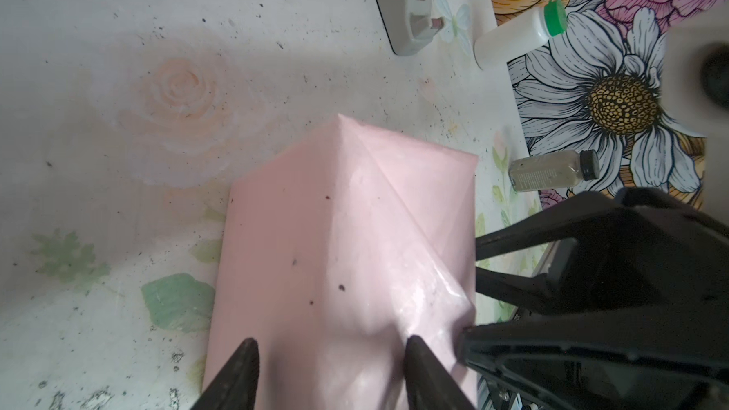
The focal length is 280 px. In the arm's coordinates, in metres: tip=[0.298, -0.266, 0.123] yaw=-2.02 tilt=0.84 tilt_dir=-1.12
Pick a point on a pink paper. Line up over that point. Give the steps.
Pink paper: at (349, 241)
Where the gripper would land: (330, 356)
Offset right in the image ≈ -0.004 m
Offset up in the image ≈ 0.036 m
Image right, in the arm's axes = (cos(yaw), sin(yaw)) = (cos(-2.02), sin(-2.02)) = (-0.434, -0.901)
Image up, in the arm's axes = (-sin(yaw), cos(yaw)) = (0.901, -0.434)
Move = offset right × image right + offset up × image up = -0.004 × (-0.434, -0.901) + 0.036 × (0.901, -0.434) = (0.034, -0.012) m
New position = tip + move = (0.298, -0.266) + (0.034, -0.012) = (0.332, -0.278) m
Distance to move = √(0.034² + (-0.012)²) = 0.036 m
Lined up already (within 0.02 m)? 0.036 ≥ 0.02, so no
